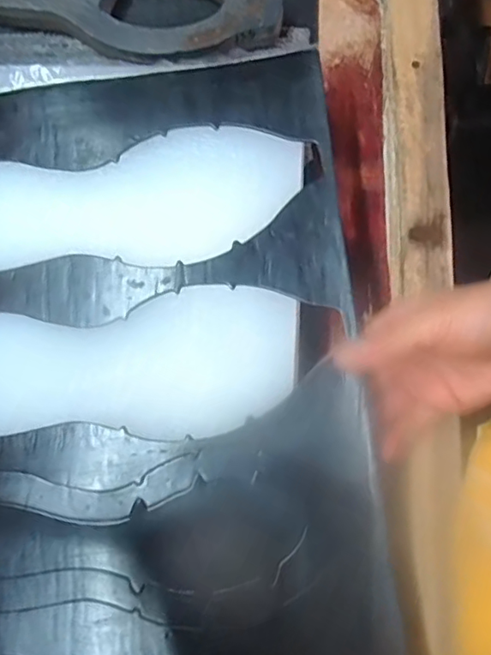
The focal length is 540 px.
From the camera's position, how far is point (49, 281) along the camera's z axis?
1.095 feet

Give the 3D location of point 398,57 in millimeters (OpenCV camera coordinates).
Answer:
(110, -192, 384)

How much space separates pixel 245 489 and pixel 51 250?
185 millimetres

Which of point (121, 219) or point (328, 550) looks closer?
point (328, 550)

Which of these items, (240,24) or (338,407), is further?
(240,24)

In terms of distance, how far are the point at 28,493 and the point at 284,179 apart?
0.769 feet

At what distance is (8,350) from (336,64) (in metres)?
0.307

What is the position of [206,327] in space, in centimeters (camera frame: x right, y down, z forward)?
(-2.2, 0.1, 31.7)

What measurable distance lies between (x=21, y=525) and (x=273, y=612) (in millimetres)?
146

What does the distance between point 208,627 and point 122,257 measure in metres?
0.214

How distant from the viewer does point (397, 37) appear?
0.391 metres

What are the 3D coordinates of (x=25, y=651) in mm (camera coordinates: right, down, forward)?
(-116, 172, 287)

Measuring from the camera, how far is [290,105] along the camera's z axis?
338 millimetres

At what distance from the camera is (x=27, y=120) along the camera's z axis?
35.6cm

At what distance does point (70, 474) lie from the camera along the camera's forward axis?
0.995 ft

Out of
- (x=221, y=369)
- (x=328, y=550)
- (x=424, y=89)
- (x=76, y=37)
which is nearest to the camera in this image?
(x=328, y=550)

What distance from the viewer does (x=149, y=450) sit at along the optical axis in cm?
30.2

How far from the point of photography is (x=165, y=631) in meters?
0.284

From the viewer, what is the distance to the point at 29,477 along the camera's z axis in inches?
12.08

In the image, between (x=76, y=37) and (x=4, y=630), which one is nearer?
(x=4, y=630)

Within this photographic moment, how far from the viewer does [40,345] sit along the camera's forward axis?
32.6cm

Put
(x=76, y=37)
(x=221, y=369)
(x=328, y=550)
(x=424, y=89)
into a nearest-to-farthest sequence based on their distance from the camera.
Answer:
(x=328, y=550) → (x=221, y=369) → (x=424, y=89) → (x=76, y=37)

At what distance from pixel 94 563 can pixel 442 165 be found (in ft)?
1.067
